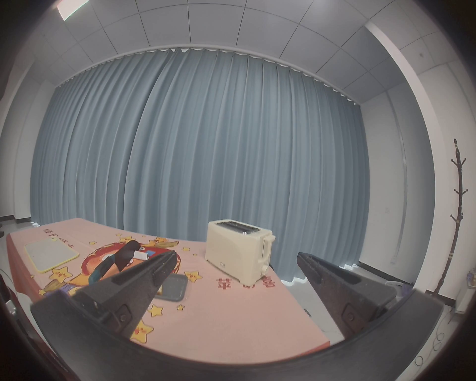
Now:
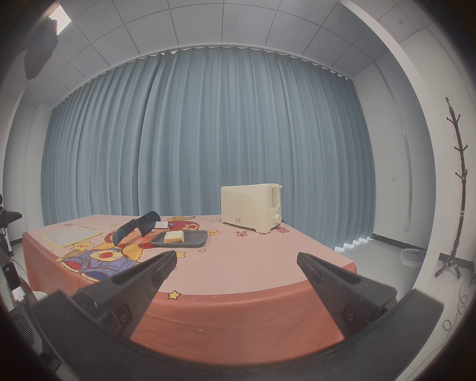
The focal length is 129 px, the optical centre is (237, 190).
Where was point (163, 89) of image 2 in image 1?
[165, 88]
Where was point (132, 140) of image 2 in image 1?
[126, 139]
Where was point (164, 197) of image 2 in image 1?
[151, 205]
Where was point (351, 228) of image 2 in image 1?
[339, 254]
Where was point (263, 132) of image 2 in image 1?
[263, 151]
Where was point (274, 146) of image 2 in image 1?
[272, 167]
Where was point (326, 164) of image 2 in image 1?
[322, 190]
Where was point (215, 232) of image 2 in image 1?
[196, 276]
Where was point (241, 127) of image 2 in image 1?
[241, 142]
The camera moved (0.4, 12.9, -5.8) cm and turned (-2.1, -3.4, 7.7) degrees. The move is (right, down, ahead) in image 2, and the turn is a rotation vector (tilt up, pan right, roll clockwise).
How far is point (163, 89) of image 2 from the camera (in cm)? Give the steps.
Match in image 1: (165, 88)
Lens distortion: too large to triangulate
Estimated depth: about 111.2 cm
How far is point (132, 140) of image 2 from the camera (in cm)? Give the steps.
Match in image 1: (126, 139)
Lens distortion: too large to triangulate
Estimated depth: about 107.7 cm
